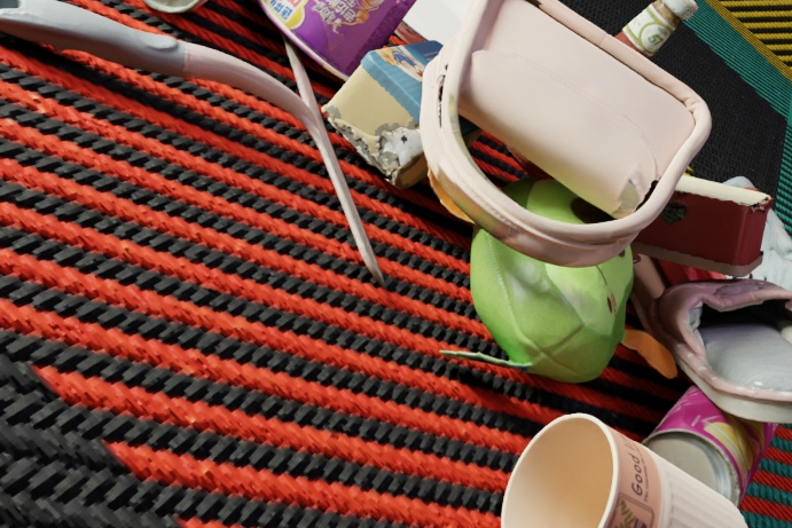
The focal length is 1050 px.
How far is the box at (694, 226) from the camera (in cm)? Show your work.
Endpoints: (640, 232), (761, 261)
Real size ≈ 10.2 cm
Apparent size = √((761 − 640)² + (261 − 232)²) = 124 px
Depth = focal length × real size ÷ apparent size = 1050 × 10.2 ÷ 124 = 86.4 cm
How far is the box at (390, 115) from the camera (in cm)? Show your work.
Endpoints: (400, 44), (401, 189)
Real size ≈ 10.8 cm
Apparent size = √((401 − 400)² + (189 − 44)²) = 145 px
Depth = focal length × real size ÷ apparent size = 1050 × 10.8 ÷ 145 = 78.2 cm
